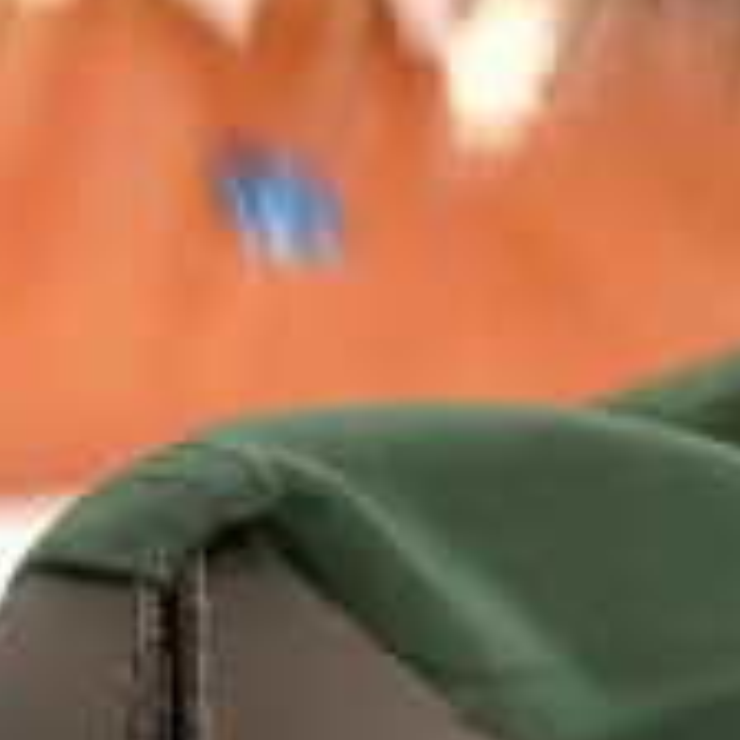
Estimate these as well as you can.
I'd like the distance from the camera to the surface at x=168, y=109. Answer in feet. Leave out the unit.
8.0
Which lies at a shorter distance from the camera: the surface at x=9, y=175 or the surface at x=280, y=115?
surface at x=9, y=175
Work out how far the surface at x=82, y=56 is from the camera's viewpoint. Answer in feet. Leave out the unit.
8.1
Identify the one closer to the camera: the surface at x=75, y=406 or the surface at x=267, y=89.
surface at x=75, y=406
What depth would a depth sensor at the camera report for the surface at x=208, y=194? Answer in feet. Leave out the unit.
7.6
